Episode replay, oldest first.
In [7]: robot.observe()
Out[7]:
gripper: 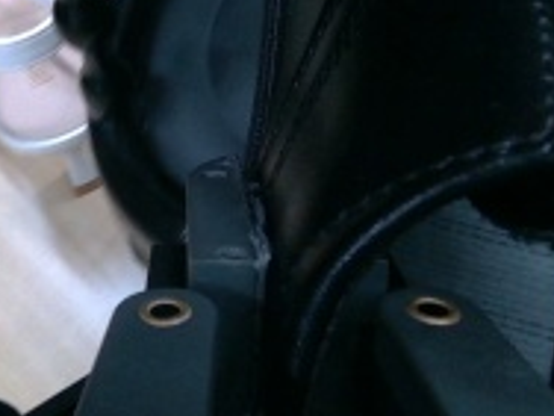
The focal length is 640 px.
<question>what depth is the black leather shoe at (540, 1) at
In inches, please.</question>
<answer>about 3.0 inches</answer>
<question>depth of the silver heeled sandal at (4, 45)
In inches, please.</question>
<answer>about 7.6 inches</answer>
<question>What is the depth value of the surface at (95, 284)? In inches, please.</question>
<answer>about 10.8 inches</answer>
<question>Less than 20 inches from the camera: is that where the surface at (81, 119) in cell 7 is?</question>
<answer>yes</answer>
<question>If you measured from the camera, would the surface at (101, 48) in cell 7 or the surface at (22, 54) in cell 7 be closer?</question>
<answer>the surface at (101, 48) in cell 7</answer>
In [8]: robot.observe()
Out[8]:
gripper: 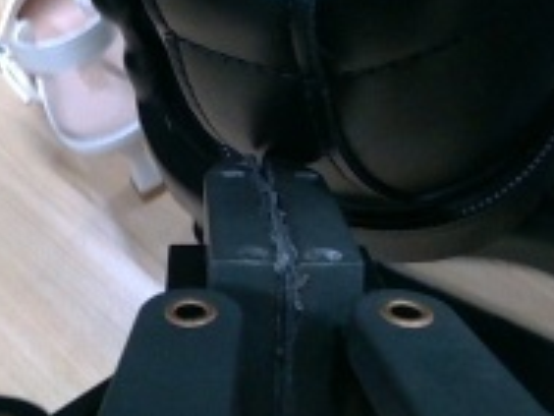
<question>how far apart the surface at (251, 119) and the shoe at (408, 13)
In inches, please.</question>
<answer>about 1.1 inches</answer>
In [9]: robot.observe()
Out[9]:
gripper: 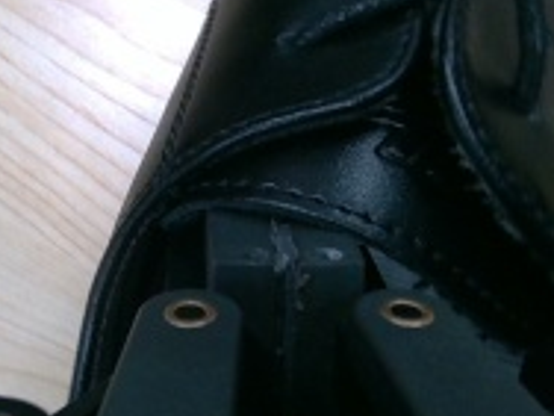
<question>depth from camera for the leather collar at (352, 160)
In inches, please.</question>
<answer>about 3.5 inches</answer>
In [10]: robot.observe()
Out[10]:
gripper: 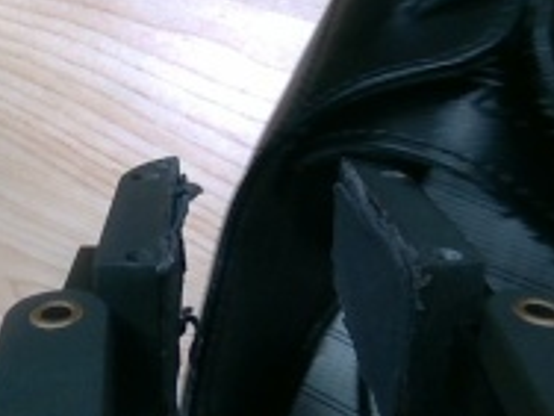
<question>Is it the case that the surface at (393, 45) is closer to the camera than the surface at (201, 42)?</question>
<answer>yes</answer>
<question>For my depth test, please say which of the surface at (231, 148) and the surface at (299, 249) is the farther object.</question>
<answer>the surface at (231, 148)</answer>
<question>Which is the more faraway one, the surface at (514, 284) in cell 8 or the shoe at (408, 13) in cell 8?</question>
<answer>the surface at (514, 284) in cell 8</answer>
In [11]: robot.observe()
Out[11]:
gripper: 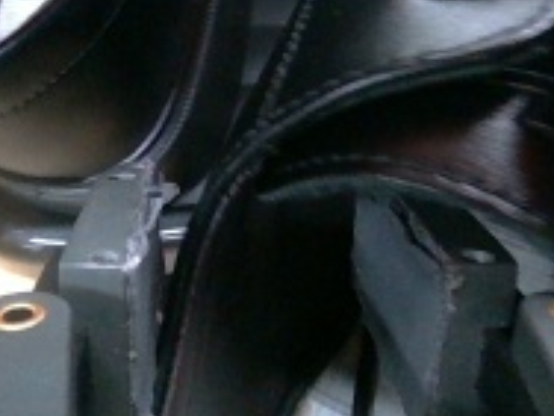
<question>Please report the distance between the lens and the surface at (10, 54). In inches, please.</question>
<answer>about 4.4 inches</answer>
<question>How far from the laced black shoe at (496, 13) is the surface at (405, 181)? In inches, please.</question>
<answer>about 0.9 inches</answer>
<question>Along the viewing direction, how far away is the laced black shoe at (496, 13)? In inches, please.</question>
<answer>about 3.1 inches</answer>
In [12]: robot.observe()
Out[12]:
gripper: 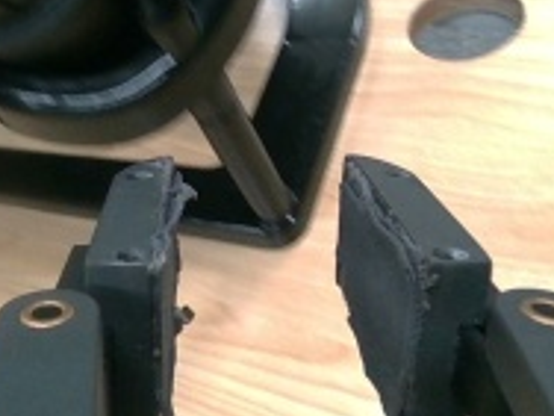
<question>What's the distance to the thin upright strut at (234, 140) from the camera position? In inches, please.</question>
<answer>about 8.4 inches</answer>
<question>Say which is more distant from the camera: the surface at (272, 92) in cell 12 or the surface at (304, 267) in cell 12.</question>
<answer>the surface at (272, 92) in cell 12</answer>
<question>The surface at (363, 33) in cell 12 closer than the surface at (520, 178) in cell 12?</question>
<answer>no</answer>
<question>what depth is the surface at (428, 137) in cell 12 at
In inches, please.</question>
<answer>about 10.6 inches</answer>
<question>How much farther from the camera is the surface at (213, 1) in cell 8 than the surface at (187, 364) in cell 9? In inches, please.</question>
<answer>1.2 inches</answer>
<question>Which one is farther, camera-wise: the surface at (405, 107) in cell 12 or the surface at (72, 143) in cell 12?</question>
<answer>the surface at (405, 107) in cell 12</answer>
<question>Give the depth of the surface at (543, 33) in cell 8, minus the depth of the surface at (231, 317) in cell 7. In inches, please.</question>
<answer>0.9 inches</answer>
